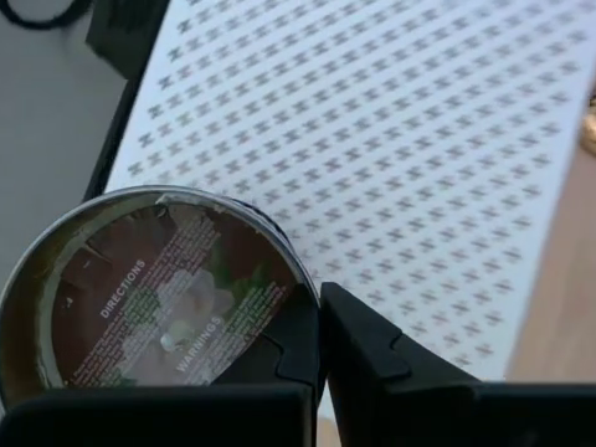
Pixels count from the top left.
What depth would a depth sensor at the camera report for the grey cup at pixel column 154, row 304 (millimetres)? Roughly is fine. 113
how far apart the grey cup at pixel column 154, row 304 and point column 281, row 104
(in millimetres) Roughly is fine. 126
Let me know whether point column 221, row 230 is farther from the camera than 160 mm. No.
